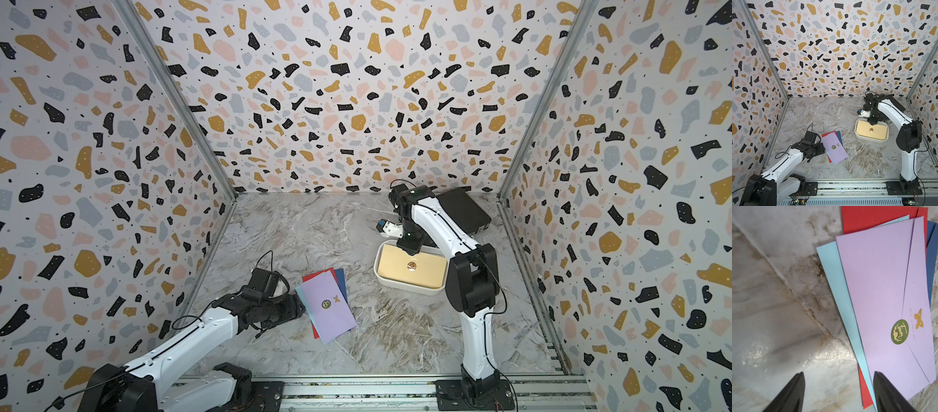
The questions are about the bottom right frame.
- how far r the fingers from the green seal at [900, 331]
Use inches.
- approx. 4.2 inches
